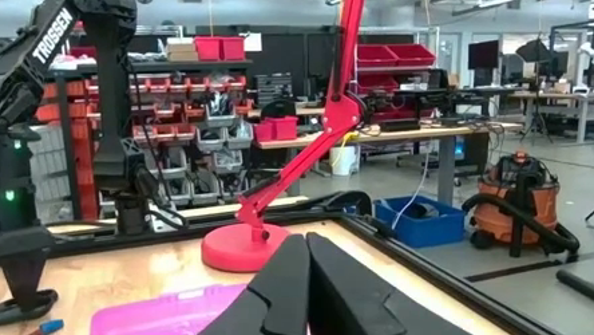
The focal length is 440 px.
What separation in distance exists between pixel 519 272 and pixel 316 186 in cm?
158.8

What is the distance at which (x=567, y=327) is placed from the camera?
1901mm

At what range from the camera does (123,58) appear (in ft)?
2.214

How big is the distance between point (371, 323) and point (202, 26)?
17.384 ft

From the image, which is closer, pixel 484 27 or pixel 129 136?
pixel 129 136

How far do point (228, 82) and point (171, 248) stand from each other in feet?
5.546

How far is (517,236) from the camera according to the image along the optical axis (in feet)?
8.530

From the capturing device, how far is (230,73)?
231.2 cm

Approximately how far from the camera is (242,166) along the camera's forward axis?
241.2 cm

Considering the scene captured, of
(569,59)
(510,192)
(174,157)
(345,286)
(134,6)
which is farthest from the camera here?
(569,59)

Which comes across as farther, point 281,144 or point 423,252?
point 423,252

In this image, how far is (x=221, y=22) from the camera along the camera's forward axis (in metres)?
4.984

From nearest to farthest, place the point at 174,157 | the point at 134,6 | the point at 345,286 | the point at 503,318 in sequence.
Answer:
the point at 345,286 → the point at 503,318 → the point at 134,6 → the point at 174,157

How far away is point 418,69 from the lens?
3825 millimetres

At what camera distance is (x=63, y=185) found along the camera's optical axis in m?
2.403

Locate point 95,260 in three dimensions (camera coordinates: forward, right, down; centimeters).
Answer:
(65.3, -31.8, 14.7)

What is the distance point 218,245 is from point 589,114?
601.0 cm

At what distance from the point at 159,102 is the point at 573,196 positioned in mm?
3275

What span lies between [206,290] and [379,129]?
8.086 feet

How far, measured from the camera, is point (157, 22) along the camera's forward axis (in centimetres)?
485.7

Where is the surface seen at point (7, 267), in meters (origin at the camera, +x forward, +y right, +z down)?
(0.450, -0.322, 0.111)

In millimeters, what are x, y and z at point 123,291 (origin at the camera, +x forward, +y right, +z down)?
(554, -231, 165)

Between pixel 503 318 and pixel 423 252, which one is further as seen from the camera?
pixel 423 252
